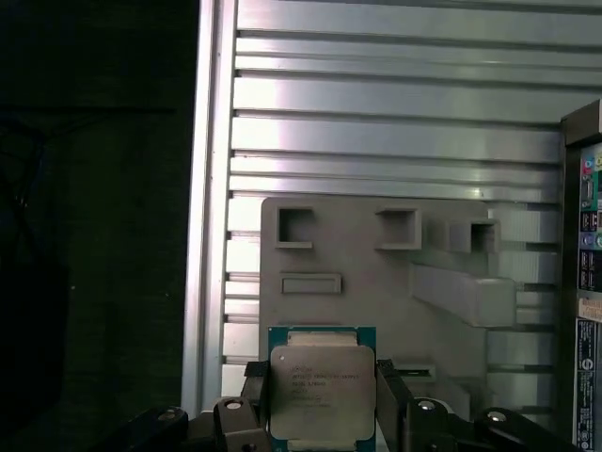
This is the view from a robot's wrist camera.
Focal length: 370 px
I want the one farther from the camera, the cpu at <323, 386> or the grey block at <376, 282>. -> My answer is the grey block.
Judging from the image, how far is the slatted table at <376, 122> from the grey block at <376, 282>? -> ~156 millimetres
The slatted table at <376, 122> is how far from the camera? -> Close to 366 millimetres.
the depth at the surface at <28, 42>? -> Around 1206 millimetres.
